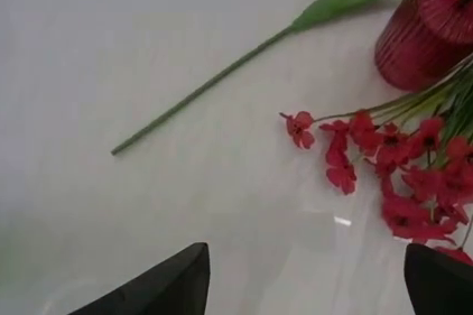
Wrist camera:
Operator: Suppose the red vase at (441, 24) stays put and the red-bloomed flower at (299, 123) gets nudged away from it. Seen from the camera, does the red-bloomed flower at (299, 123) slide right or left?
[A] right [B] left
Robot: [B] left
Operator: Suppose the red-bloomed flower at (299, 123) gets carried past the red vase at (441, 24) to its far side. Would it go right or left across the image?
[A] left [B] right
Robot: [B] right
